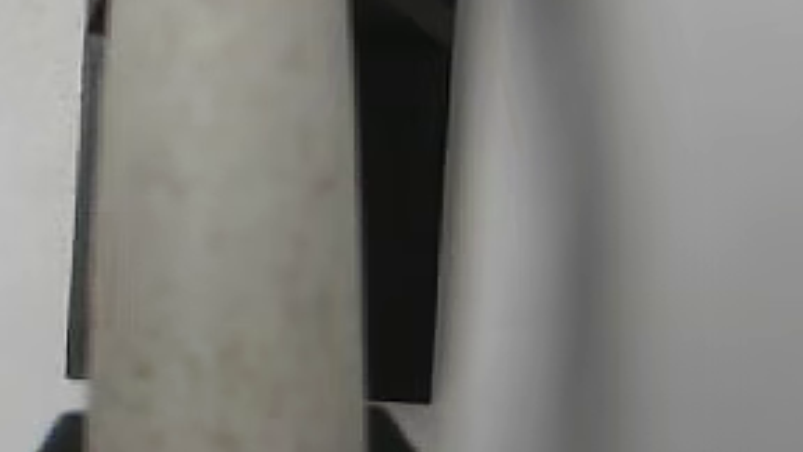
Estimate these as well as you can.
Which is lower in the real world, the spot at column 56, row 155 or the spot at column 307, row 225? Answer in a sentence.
The spot at column 56, row 155 is lower.
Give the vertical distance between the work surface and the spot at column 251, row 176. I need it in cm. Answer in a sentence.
Its height is 22.1cm.
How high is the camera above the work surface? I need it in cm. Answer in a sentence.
It's 29.4cm up.
